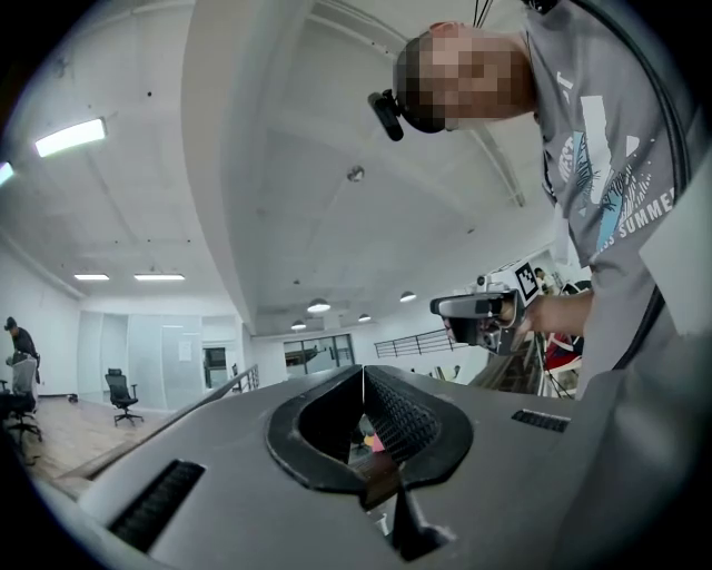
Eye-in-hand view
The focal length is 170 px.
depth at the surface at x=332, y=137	6.0 feet
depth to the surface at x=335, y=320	22.7 feet
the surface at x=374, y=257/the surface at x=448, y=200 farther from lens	the surface at x=374, y=257
